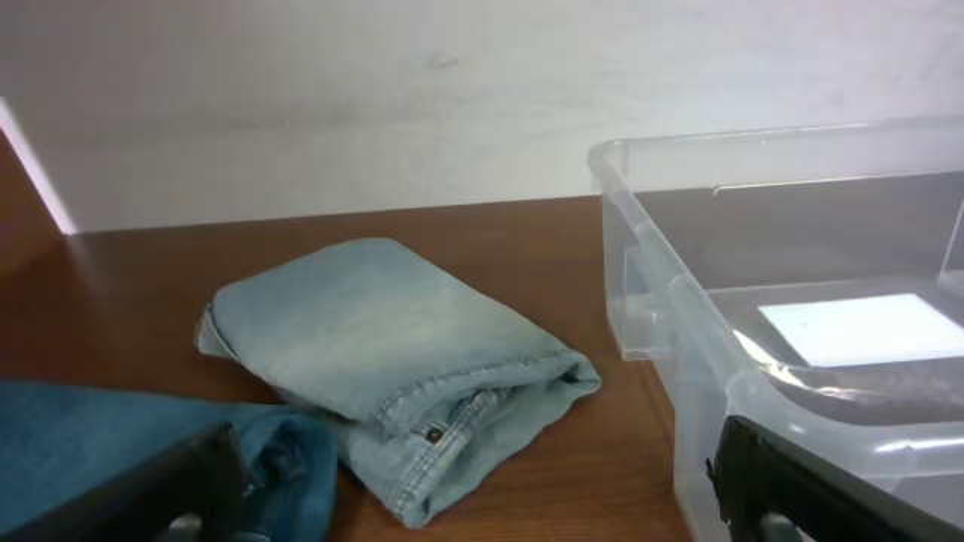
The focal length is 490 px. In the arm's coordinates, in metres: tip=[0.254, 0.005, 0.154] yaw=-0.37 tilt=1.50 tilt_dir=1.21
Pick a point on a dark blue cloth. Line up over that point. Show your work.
Dark blue cloth: at (82, 434)
Spot straight below the gripper: below the picture
Offset right in the picture ≈ -0.220 m
Offset up in the picture ≈ 0.110 m
Picture right, in the arm's axes = (cos(yaw), sin(yaw)) = (cos(-0.37), sin(-0.37)) = (0.932, -0.362)
Picture up, in the arm's axes = (-sin(yaw), cos(yaw)) = (0.362, 0.932)
Move = offset right × picture right + offset up × picture up = -0.220 × (0.932, -0.362) + 0.110 × (0.362, 0.932) = (-0.165, 0.182) m
New position = tip + move = (0.254, 0.005) + (-0.165, 0.182) = (0.089, 0.187) m
Length of the move = √((-0.165)² + 0.182²) = 0.246 m
Lined up already (within 0.02 m)? 0.246 ≥ 0.02, so no
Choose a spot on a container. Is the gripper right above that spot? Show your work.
Container: at (785, 264)
Spot straight below the gripper: below the picture
Offset right in the picture ≈ 0.240 m
Offset up in the picture ≈ 0.286 m
Picture right, in the arm's axes = (cos(yaw), sin(yaw)) = (cos(-0.37), sin(-0.37)) = (0.932, -0.362)
Picture up, in the arm's axes = (-sin(yaw), cos(yaw)) = (0.362, 0.932)
Move = offset right × picture right + offset up × picture up = 0.240 × (0.932, -0.362) + 0.286 × (0.362, 0.932) = (0.327, 0.180) m
New position = tip + move = (0.254, 0.005) + (0.327, 0.180) = (0.581, 0.185) m
Length of the move = √(0.327² + 0.180²) = 0.373 m
Lined up (within 0.02 m)? 0.373 ≥ 0.02, so no
